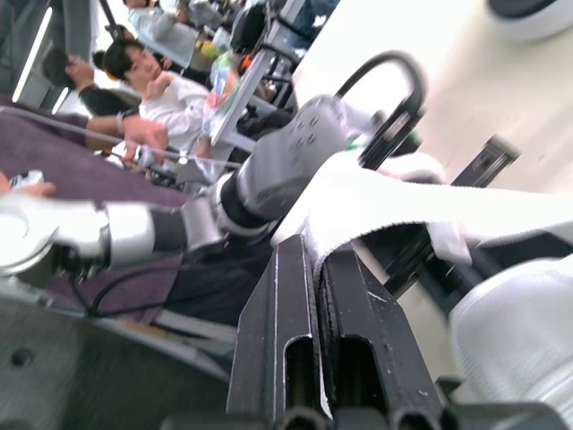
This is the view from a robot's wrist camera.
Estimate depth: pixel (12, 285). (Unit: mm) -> Looks like 283 mm.
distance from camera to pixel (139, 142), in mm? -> About 867 mm from the camera.
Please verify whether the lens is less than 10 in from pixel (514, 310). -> yes
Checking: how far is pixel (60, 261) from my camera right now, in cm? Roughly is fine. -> Estimated at 30 cm.
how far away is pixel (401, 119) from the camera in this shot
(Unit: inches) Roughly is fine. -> That's 6 in.
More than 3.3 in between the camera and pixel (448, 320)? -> yes
